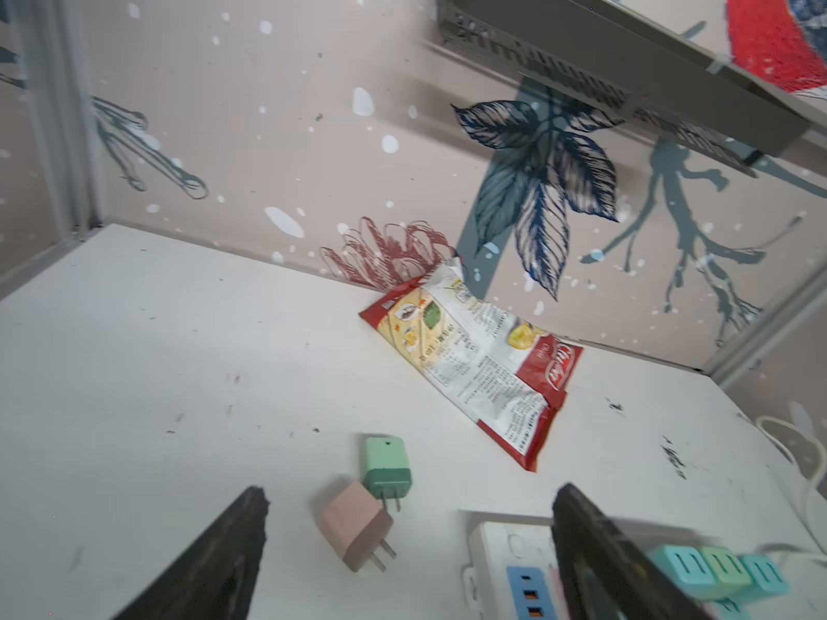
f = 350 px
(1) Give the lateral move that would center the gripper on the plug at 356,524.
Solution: Should be 3.8 cm left.
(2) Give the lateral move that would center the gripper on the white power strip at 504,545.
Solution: Should be 8.3 cm right.
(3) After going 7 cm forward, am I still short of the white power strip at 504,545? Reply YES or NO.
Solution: YES
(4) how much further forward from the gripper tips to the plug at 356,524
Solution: 10.9 cm from the fingertips.
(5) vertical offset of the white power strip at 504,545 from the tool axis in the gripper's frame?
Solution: The gripper should go 21.3 cm down.
